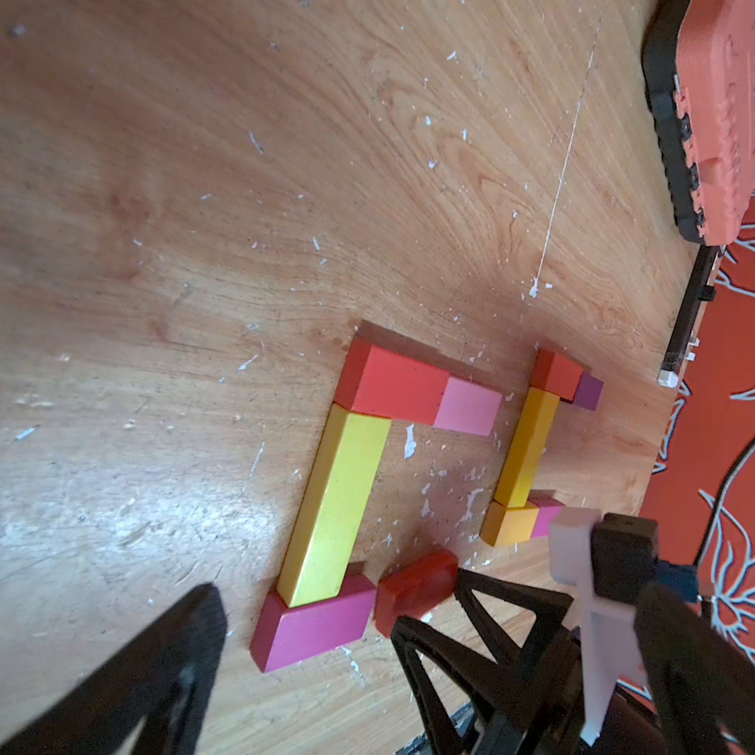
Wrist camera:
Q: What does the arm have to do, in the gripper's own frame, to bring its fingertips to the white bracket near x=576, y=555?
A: Right by 8.0 centimeters, down by 10.0 centimeters, forward by 9.7 centimeters.
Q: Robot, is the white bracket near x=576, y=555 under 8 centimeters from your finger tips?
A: No.
